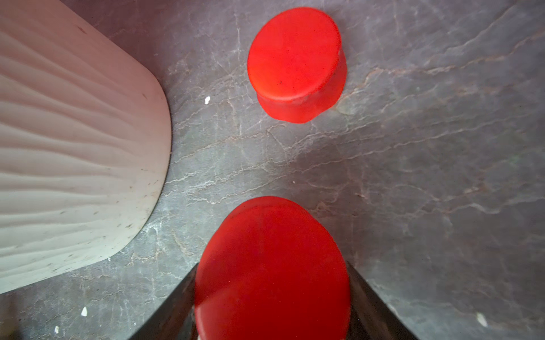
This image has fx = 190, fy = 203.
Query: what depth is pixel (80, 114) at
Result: ~117 millimeters
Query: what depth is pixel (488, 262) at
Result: ~103 millimeters
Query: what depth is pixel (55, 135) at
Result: ~106 millimeters
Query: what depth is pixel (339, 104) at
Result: ~141 millimeters
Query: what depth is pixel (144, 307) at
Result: ~173 millimeters
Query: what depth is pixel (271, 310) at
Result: ~71 millimeters
